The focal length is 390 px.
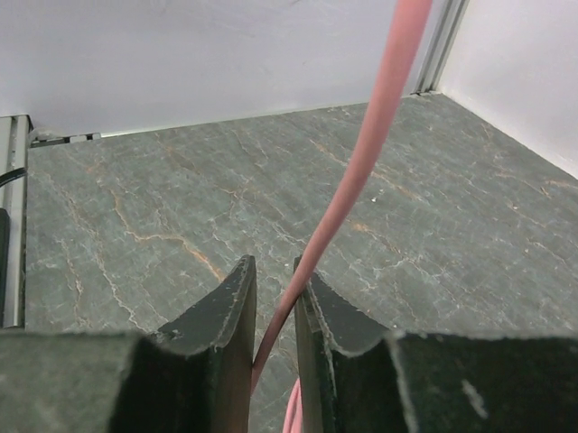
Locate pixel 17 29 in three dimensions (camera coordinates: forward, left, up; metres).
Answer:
(0.474, 0.338, 0.234)

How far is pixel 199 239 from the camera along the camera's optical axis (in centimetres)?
40.1

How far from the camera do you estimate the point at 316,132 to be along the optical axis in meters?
0.593

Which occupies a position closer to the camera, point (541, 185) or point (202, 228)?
point (202, 228)

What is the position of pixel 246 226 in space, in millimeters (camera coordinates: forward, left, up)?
(422, 47, -11)

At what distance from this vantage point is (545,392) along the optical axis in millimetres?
31

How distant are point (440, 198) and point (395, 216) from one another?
0.078 meters

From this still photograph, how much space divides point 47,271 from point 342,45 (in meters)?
0.575

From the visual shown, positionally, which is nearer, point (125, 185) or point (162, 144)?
point (125, 185)

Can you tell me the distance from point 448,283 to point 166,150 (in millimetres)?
378

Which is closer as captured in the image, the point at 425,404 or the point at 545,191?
the point at 425,404

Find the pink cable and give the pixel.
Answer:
[368, 135]

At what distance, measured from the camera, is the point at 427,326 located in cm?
35.3

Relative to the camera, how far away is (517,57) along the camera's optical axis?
2.111 feet

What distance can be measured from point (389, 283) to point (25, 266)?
34.4 centimetres

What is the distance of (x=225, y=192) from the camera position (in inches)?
18.20

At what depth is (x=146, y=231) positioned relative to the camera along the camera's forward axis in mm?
401

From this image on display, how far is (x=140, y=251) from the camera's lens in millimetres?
380
